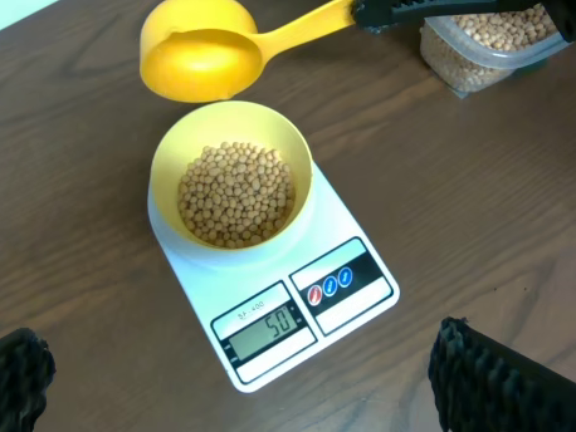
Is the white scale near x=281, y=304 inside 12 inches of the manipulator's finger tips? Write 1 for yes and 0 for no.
1
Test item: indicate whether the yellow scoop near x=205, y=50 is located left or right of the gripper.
Left
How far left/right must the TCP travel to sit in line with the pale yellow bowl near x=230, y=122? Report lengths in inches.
Left 0.3 inches
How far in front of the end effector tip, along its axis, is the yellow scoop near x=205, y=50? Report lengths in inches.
About 6.1 inches
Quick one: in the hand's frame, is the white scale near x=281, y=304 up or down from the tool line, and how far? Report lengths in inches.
Down 5.6 inches
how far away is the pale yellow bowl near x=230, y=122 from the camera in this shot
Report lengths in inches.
About 13.2 inches
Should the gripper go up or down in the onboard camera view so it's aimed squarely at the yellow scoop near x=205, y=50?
Up
